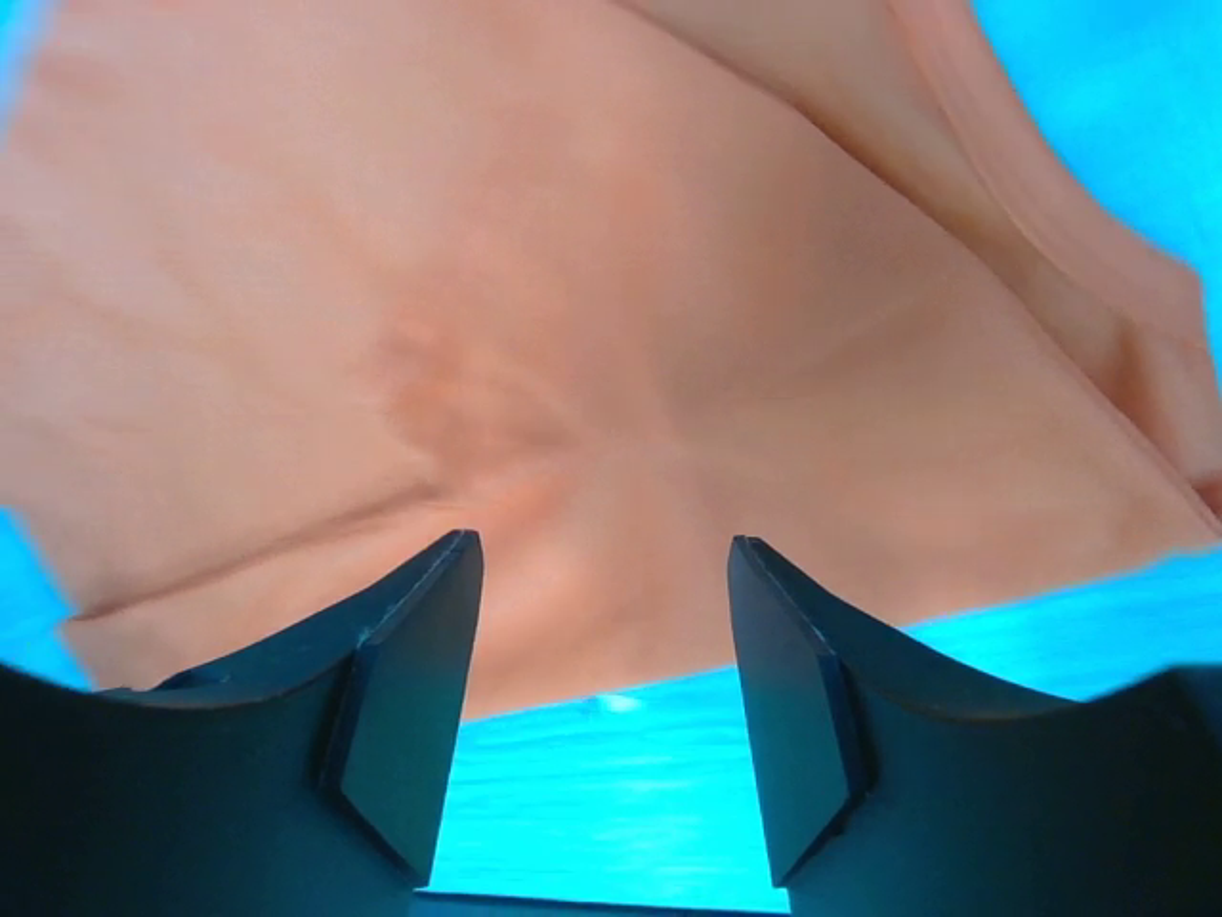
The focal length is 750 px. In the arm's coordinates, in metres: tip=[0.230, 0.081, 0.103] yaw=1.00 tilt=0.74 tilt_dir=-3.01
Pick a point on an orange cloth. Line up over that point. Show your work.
Orange cloth: pixel (604, 285)
Where the gripper would land: (763, 430)
Offset right in the picture ≈ -0.055 m
Offset up in the picture ≈ 0.040 m
Picture right, in the arm's axes = (cos(yaw), sin(yaw)) = (cos(1.00), sin(1.00)) = (0.540, 0.841)
Picture up, in the arm's axes = (-sin(yaw), cos(yaw)) = (-0.841, 0.540)
Move = offset right × picture right + offset up × picture up = -0.055 × (0.540, 0.841) + 0.040 × (-0.841, 0.540) = (-0.063, -0.025) m
Target = tip + move = (0.230, 0.081) + (-0.063, -0.025) = (0.167, 0.056) m
Distance to move = √((-0.063)² + (-0.025)²) = 0.068 m
Lined up before moving (within 0.02 m)? 0.068 ≥ 0.02, so no
